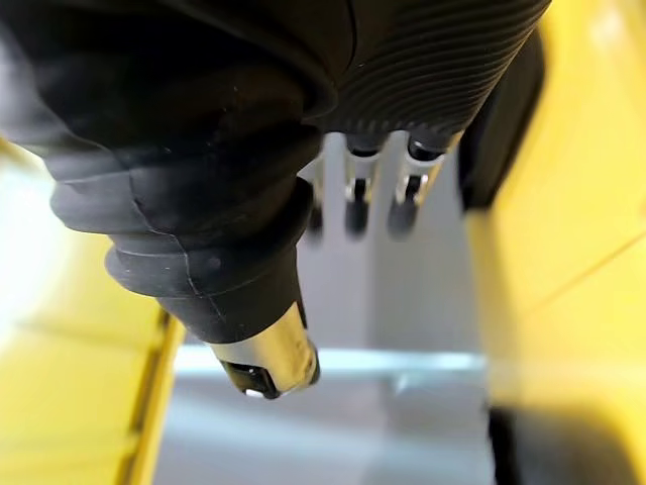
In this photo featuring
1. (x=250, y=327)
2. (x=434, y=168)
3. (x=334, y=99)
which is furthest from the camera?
(x=434, y=168)

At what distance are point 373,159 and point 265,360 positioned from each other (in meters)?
0.11

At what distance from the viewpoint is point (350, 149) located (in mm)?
137

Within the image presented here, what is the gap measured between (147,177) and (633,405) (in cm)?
34.0

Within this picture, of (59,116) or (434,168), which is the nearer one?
(59,116)

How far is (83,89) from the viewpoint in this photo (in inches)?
1.64

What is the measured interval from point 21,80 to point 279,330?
3.18 inches

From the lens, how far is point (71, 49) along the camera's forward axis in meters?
0.04

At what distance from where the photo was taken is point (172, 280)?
7.3cm

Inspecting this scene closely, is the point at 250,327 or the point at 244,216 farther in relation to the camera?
the point at 250,327

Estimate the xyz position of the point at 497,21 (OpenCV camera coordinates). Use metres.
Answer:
(0.037, -0.046, 0.060)

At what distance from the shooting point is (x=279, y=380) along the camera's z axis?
0.11 metres

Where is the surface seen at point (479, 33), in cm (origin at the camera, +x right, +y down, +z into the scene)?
(3.3, -4.4, 6.1)

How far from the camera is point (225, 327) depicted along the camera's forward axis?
0.09 m

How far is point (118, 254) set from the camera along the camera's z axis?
7.2 centimetres

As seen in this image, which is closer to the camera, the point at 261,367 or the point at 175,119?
the point at 175,119

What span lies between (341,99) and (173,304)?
68 mm

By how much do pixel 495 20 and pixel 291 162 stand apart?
4.9cm

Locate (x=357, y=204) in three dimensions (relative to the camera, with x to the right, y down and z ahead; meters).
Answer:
(0.026, -0.030, 0.185)

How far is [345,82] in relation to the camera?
69 millimetres

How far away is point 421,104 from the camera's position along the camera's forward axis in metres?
0.08

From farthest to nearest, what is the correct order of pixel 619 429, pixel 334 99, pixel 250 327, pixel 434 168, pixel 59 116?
1. pixel 619 429
2. pixel 434 168
3. pixel 250 327
4. pixel 334 99
5. pixel 59 116

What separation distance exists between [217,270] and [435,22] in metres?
0.07
